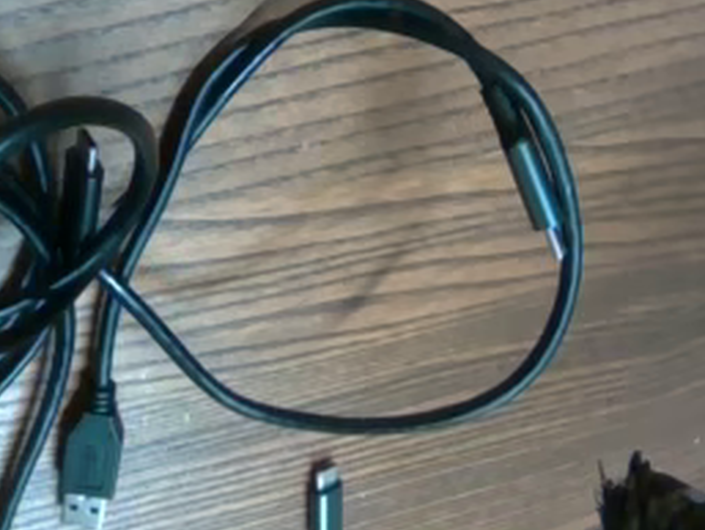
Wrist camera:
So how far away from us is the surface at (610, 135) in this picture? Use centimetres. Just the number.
30.1
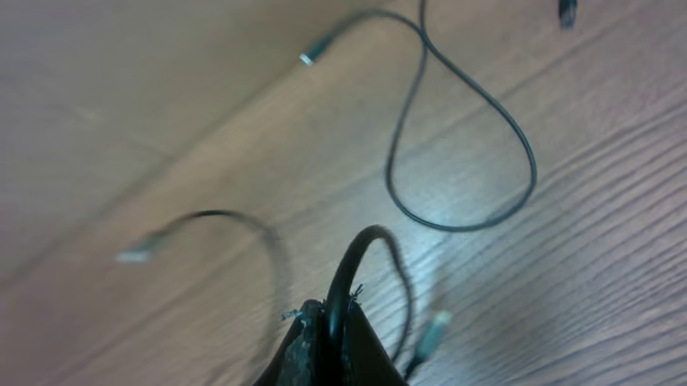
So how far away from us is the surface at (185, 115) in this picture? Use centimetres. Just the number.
39.6
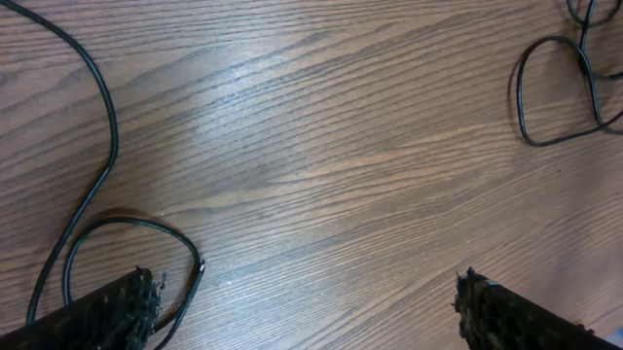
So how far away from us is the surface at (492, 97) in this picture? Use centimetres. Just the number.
36.2
